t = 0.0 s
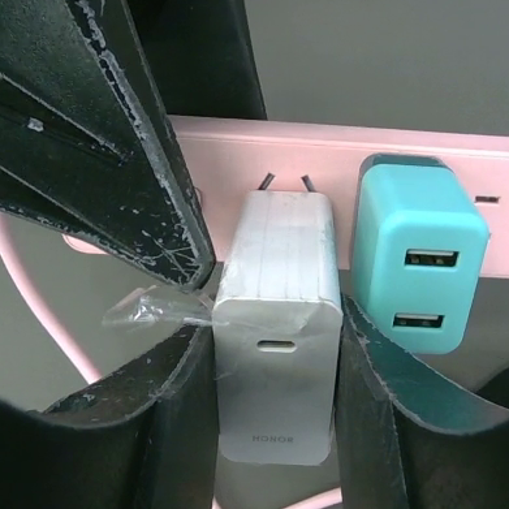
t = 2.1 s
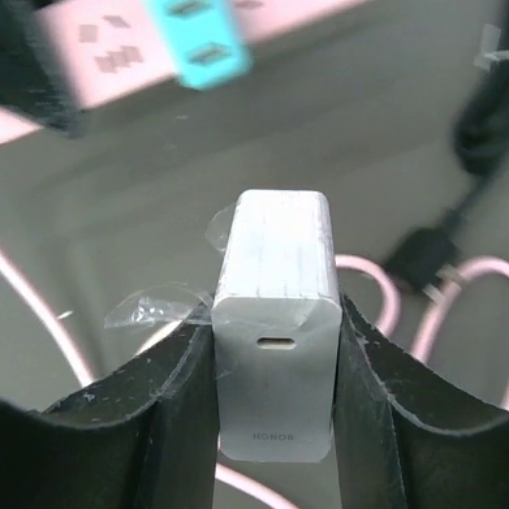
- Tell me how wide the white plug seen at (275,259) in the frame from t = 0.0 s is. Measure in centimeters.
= 2.8
